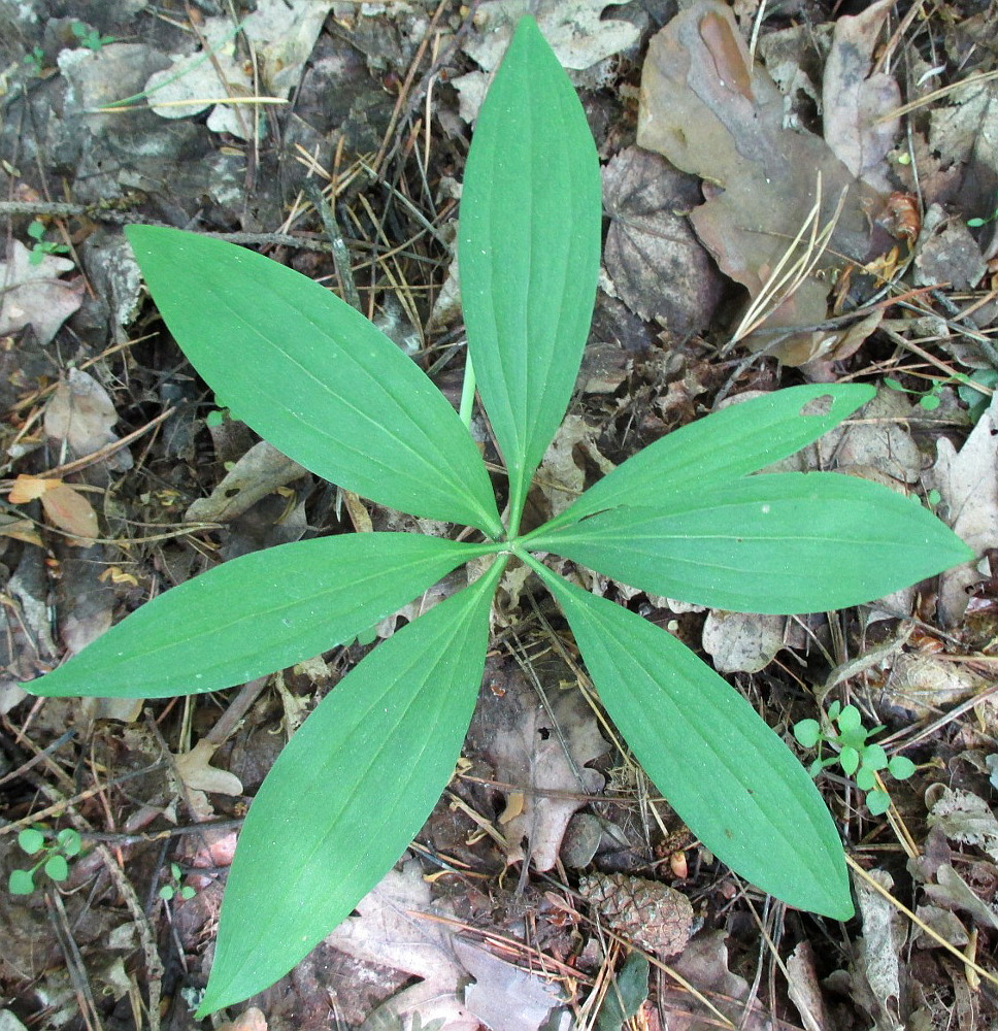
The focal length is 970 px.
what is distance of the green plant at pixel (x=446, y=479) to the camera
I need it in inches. 11.7 in.
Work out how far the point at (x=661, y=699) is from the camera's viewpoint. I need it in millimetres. 281 mm.
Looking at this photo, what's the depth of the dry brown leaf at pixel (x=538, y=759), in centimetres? 32.4 cm.
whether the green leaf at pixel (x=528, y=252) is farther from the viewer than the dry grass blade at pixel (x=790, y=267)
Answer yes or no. No.
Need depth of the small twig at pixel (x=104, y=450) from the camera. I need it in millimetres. 344 mm.
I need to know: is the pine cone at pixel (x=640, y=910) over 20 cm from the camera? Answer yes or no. Yes.
